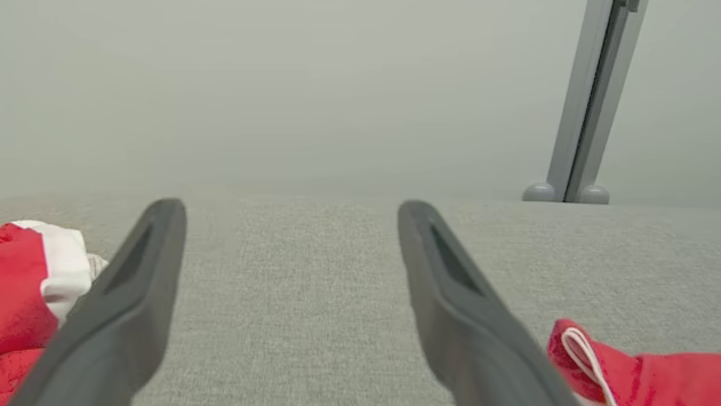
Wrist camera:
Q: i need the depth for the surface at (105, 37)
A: ~67.4 cm
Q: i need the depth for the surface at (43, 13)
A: ~65.6 cm
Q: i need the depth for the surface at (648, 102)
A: ~72.4 cm
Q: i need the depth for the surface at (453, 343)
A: ~7.9 cm
